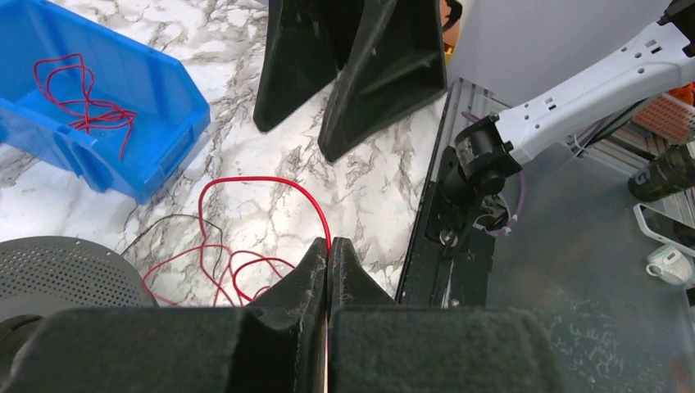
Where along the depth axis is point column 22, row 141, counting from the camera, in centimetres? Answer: That's 39.8 centimetres.
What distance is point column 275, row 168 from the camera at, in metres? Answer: About 0.520 metres.
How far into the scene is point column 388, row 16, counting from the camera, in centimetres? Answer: About 16.3 centimetres from the camera.
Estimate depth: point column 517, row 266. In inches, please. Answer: The depth is 21.8 inches.
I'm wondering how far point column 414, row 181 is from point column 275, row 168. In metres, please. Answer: That's roughly 0.225 metres.
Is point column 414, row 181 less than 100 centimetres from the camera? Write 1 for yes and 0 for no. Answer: 1
